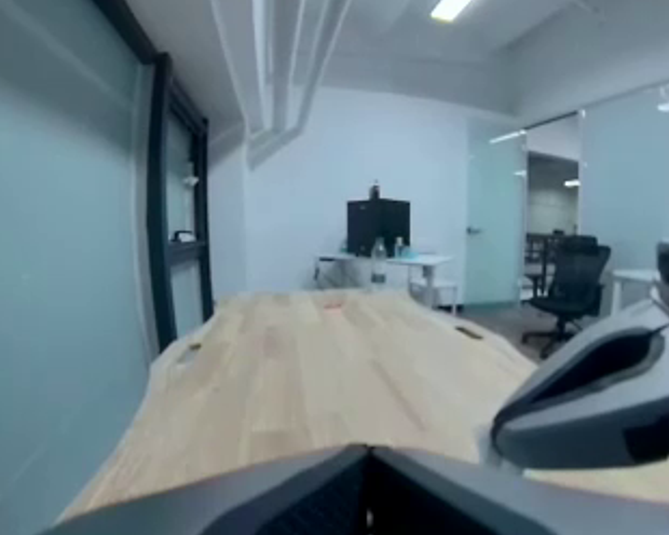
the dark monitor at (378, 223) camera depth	2.55 m
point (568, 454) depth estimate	0.10 m
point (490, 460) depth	0.14 m
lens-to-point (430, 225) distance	3.56 m
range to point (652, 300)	0.13 m
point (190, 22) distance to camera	1.01 m
